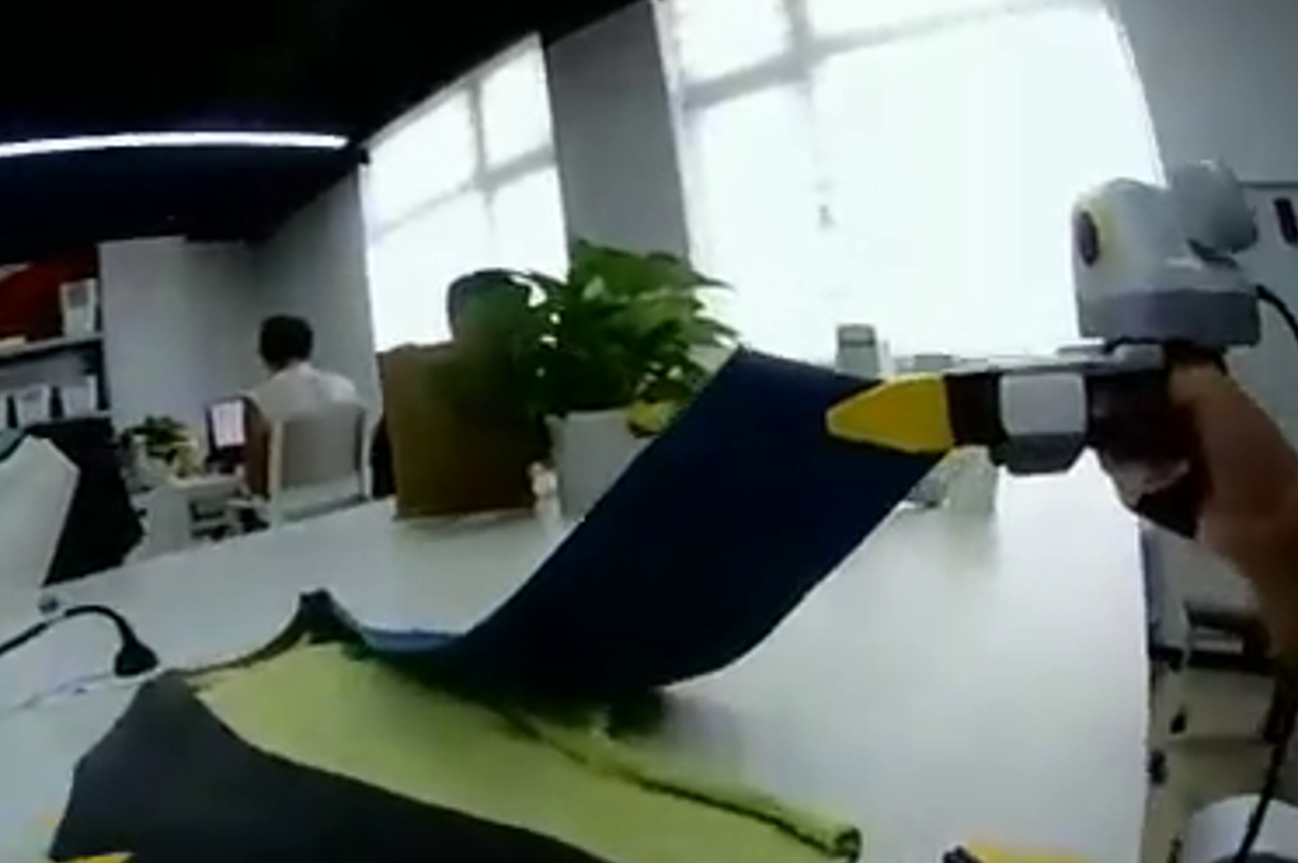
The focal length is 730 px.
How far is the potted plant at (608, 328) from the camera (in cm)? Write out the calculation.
Real size ~ 29.1 cm
Edge pixels: (527, 418), (674, 256)
Size in pixels = sqrt((674 - 527)**2 + (418 - 256)**2) = 219 px
Distance = focal length * real size / size in pixels = 730 * 29.1 / 219 = 97.0 cm
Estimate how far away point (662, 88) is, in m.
2.485
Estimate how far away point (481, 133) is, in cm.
334.5
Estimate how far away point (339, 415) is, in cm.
265.7
